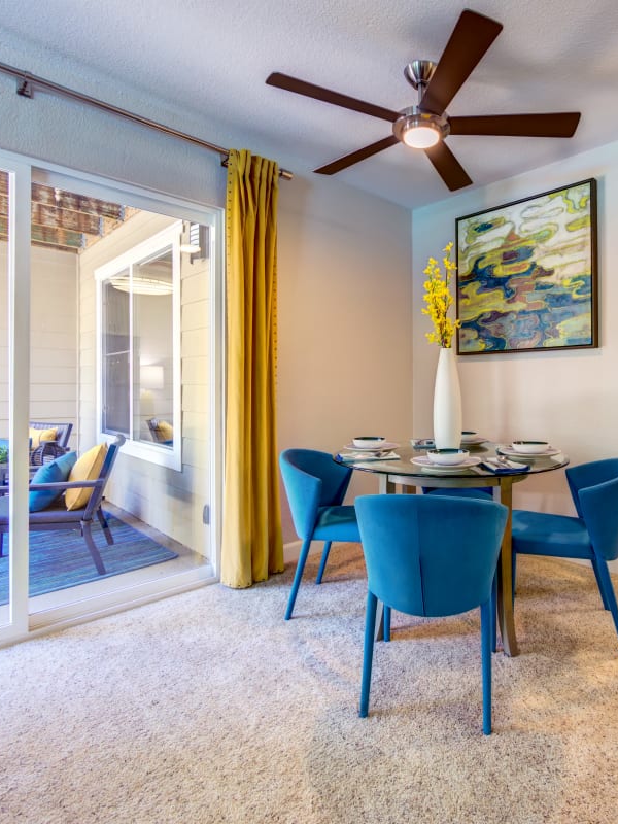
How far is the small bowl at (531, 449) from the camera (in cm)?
221.8
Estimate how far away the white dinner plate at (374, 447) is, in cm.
242.0
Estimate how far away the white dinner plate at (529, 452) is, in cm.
223.2
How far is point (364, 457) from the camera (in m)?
2.240
